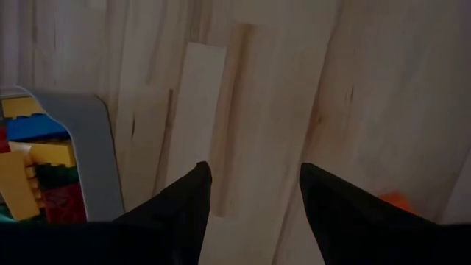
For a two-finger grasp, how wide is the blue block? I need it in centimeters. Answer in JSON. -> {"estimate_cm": 2.3}
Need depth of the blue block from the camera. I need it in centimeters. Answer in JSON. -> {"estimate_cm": 21.9}
